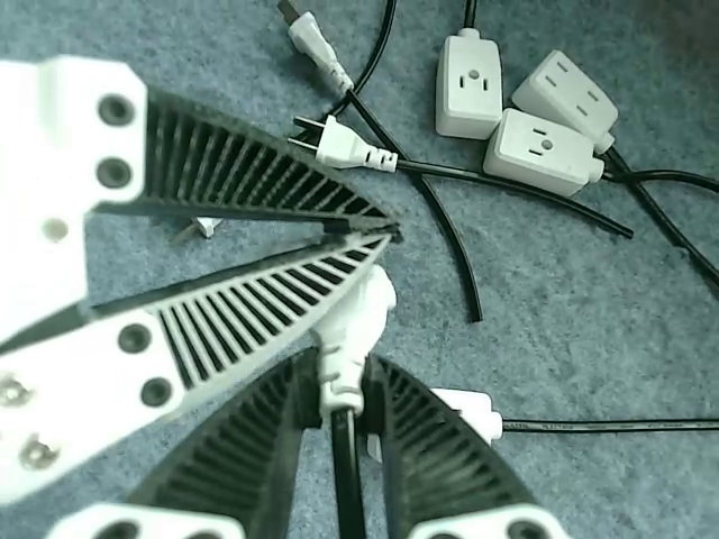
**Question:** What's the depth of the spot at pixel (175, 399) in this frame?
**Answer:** Approximately 86 mm.

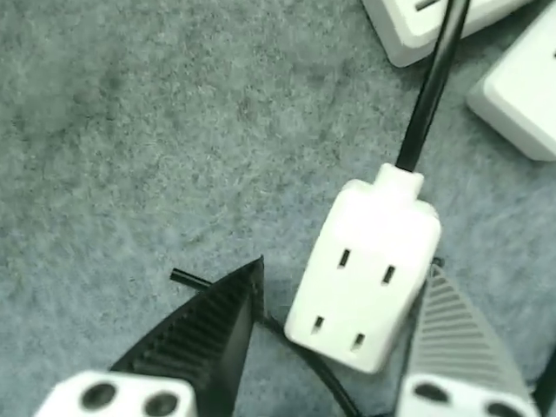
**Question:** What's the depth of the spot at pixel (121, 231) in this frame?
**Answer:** Approximately 140 mm.

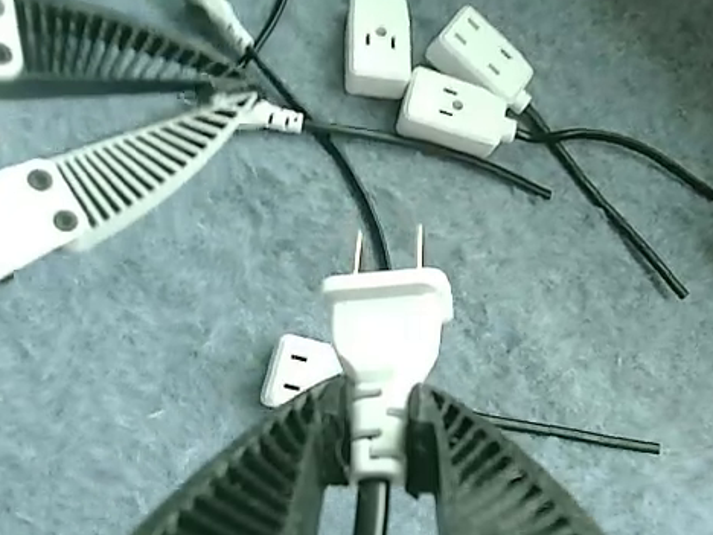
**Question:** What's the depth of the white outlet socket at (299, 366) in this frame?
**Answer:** Approximately 277 mm.

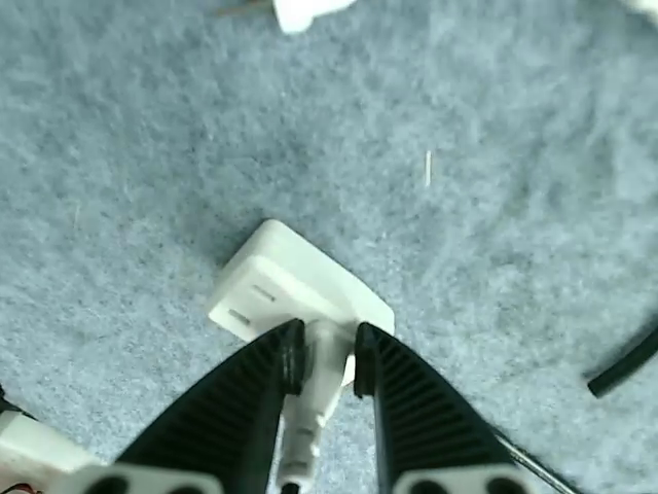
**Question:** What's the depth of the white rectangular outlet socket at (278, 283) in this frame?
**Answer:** Approximately 123 mm.

